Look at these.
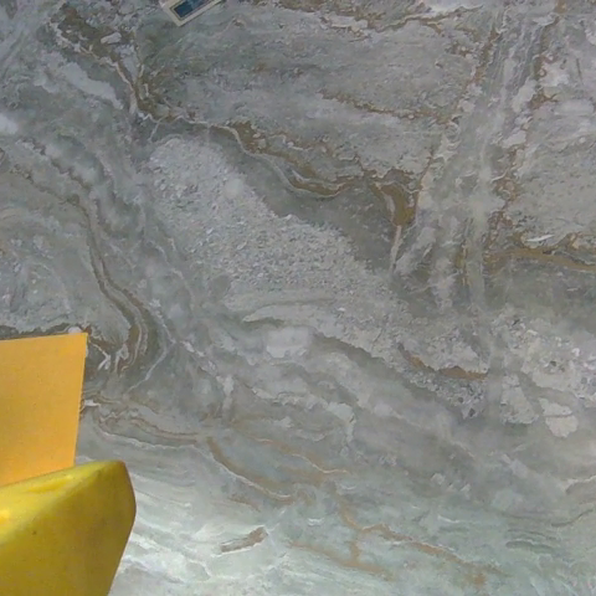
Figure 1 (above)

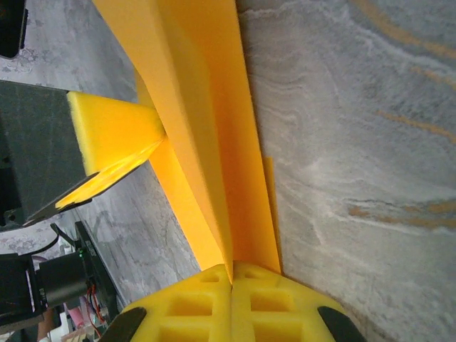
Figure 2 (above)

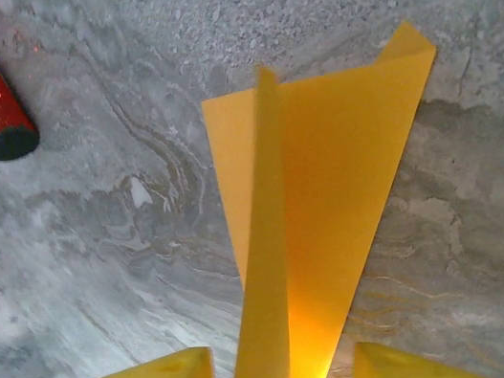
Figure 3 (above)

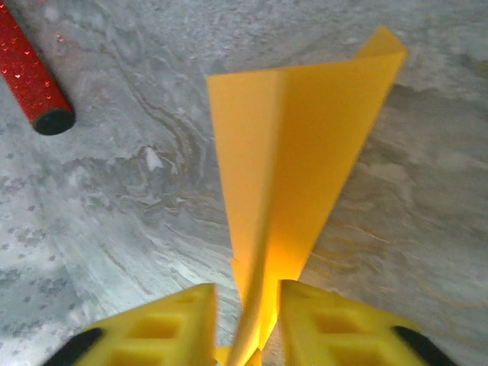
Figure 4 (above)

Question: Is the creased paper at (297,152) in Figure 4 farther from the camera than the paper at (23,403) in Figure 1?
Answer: No.

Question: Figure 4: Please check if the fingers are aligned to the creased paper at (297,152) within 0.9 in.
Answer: No.

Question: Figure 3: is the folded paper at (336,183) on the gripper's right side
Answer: Yes.

